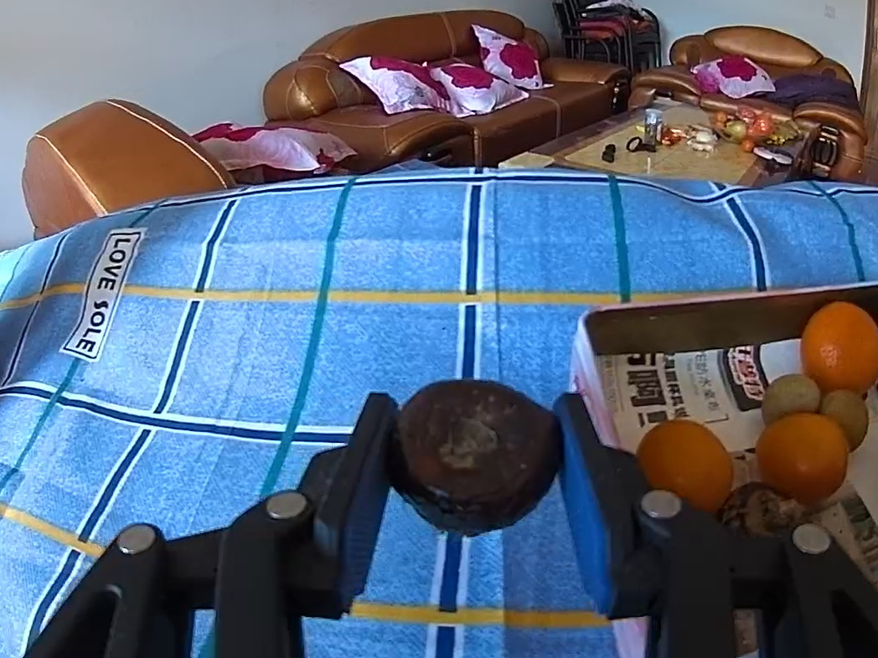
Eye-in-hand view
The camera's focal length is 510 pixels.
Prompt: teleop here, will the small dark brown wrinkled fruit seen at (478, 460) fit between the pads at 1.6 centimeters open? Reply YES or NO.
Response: NO

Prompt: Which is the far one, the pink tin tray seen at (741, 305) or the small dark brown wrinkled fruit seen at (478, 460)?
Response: the pink tin tray

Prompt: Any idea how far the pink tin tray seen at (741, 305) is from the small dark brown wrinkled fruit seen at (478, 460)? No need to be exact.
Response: roughly 17 centimeters

